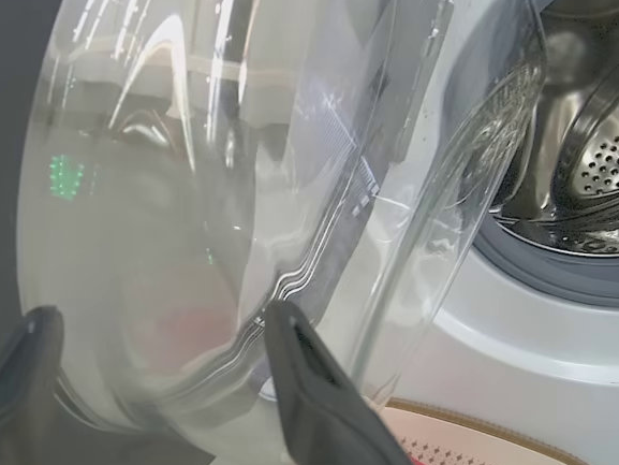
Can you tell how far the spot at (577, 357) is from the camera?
About 22.6 inches.
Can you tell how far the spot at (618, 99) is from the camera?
About 18.2 inches.
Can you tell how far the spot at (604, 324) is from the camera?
About 22.3 inches.
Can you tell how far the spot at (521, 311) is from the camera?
About 22.8 inches.
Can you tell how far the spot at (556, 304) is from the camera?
About 22.6 inches.
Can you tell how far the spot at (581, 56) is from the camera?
About 17.7 inches.
